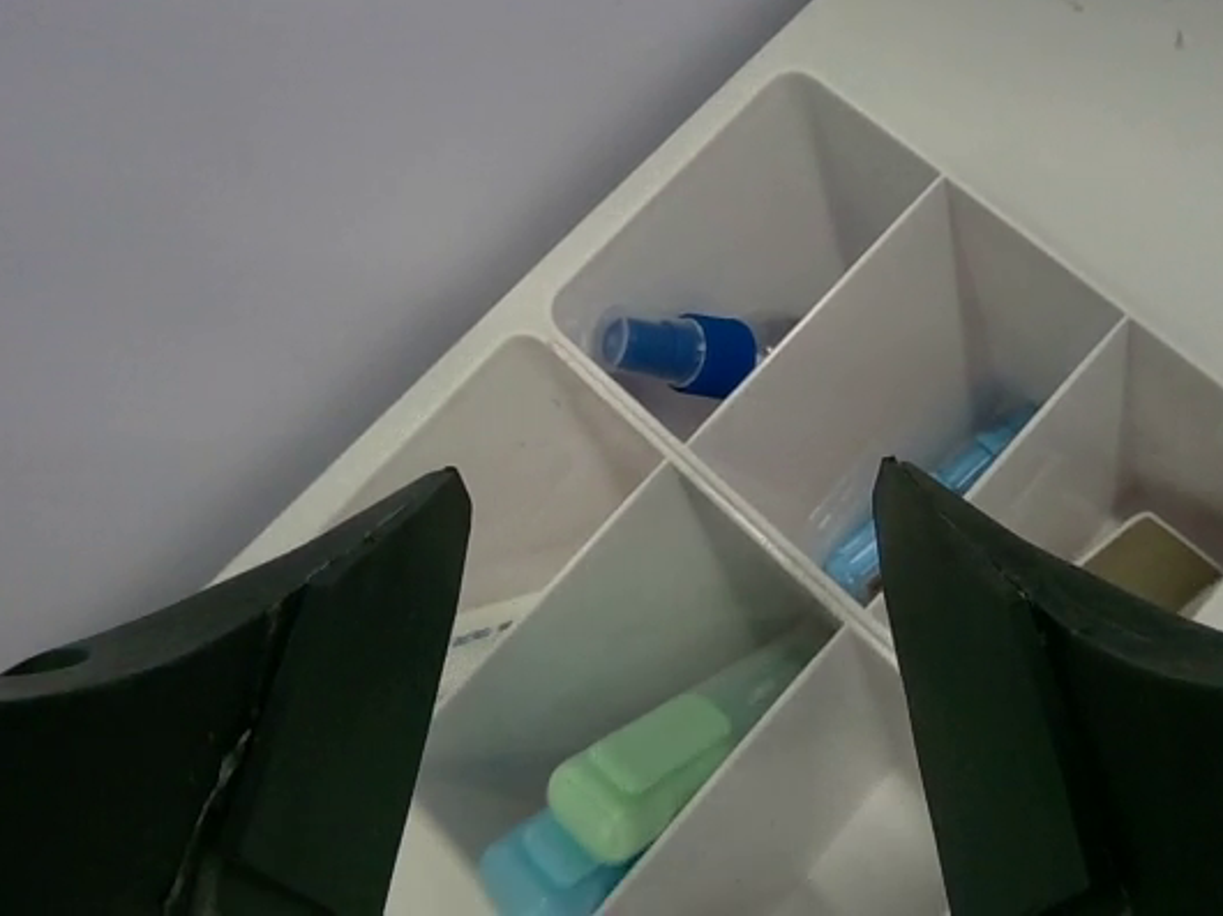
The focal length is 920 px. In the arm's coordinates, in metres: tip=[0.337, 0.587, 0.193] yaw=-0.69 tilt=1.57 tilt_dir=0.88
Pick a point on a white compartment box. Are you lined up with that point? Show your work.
White compartment box: pixel (813, 824)
Where the gripper would land if lowered straight down: (867, 719)
Offset right in the image ≈ -0.020 m
Offset up in the image ≈ -0.022 m
Image right, in the arm's axes = (cos(yaw), sin(yaw)) = (cos(-0.69), sin(-0.69)) = (0.771, -0.637)
Image up, in the arm's axes = (-sin(yaw), cos(yaw)) = (0.637, 0.771)
Move = offset right × image right + offset up × image up = -0.020 × (0.771, -0.637) + (-0.022) × (0.637, 0.771) = (-0.029, -0.004) m
Target = tip + move = (0.337, 0.587) + (-0.029, -0.004) = (0.308, 0.583) m
Length of the move = √((-0.029)² + (-0.004)²) = 0.029 m
Lined up (within 0.02 m)? 0.029 ≥ 0.02, so no
